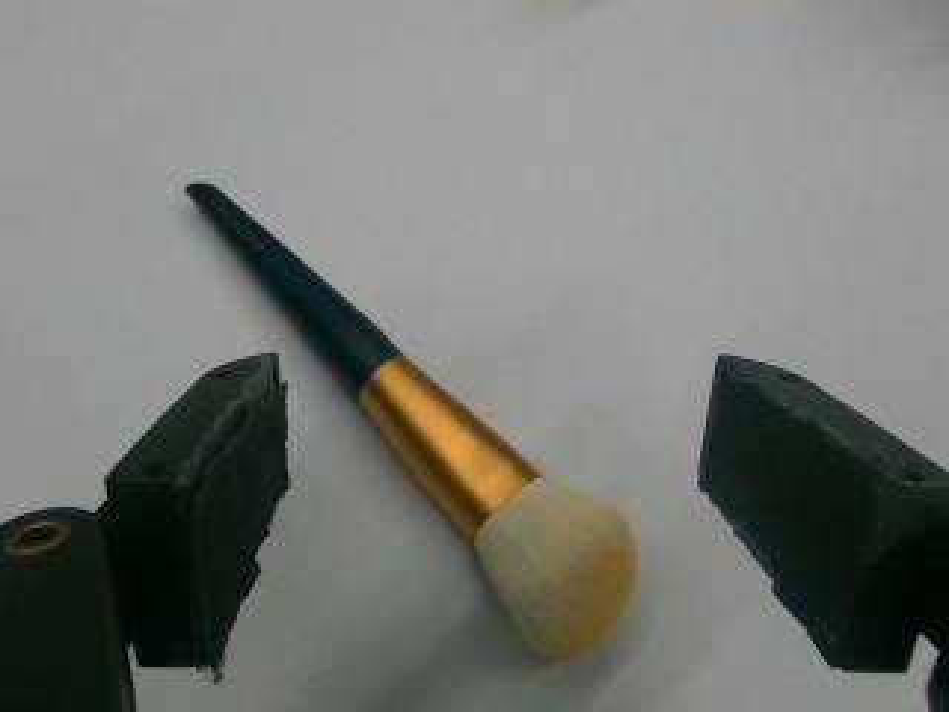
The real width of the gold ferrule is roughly 0.7 inches.
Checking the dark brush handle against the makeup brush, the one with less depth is the makeup brush.
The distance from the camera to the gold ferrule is 5.8 inches.
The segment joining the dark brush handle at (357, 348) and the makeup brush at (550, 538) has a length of 2.7 inches.
